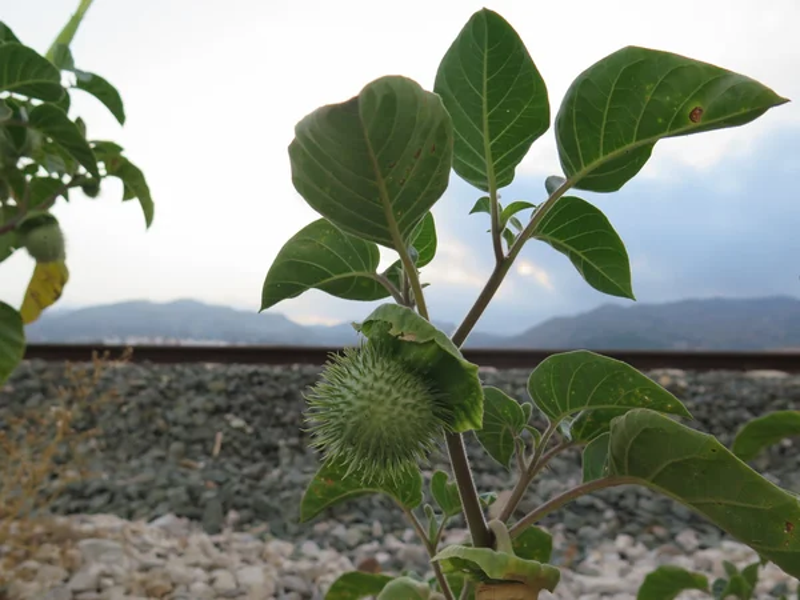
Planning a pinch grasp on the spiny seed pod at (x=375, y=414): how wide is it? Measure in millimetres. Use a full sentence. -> The spiny seed pod at (x=375, y=414) has a width of 38 mm.
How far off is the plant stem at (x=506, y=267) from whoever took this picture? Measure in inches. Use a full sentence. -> The range from the camera to the plant stem at (x=506, y=267) is 11.9 in.
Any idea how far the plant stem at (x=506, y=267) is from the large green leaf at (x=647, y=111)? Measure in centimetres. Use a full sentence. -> The Euclidean distance from the plant stem at (x=506, y=267) to the large green leaf at (x=647, y=111) measures 5.8 cm.
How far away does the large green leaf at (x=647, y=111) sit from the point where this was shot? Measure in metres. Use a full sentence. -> Seen from the camera, the large green leaf at (x=647, y=111) lies at a depth of 0.298 m.
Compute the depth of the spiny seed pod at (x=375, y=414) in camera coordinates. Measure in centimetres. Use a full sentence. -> From the lens, the spiny seed pod at (x=375, y=414) is about 29.7 cm away.
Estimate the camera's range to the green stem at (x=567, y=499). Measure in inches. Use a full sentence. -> From the viewpoint of this photo, the green stem at (x=567, y=499) is 12.3 in away.
